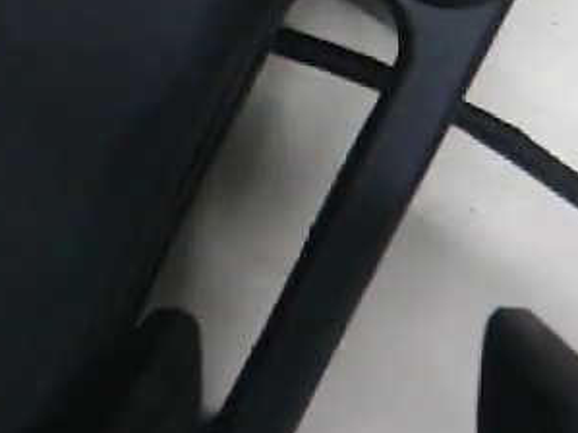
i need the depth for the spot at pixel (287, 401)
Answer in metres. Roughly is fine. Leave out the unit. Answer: 0.15
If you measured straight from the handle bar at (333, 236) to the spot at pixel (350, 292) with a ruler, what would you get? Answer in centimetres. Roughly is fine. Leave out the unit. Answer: 1
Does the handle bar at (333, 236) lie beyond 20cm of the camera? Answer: No
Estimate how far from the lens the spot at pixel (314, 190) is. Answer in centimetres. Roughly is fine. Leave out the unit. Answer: 21
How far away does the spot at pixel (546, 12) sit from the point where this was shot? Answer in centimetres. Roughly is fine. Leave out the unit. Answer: 20
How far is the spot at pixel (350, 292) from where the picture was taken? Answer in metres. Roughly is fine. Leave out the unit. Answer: 0.15
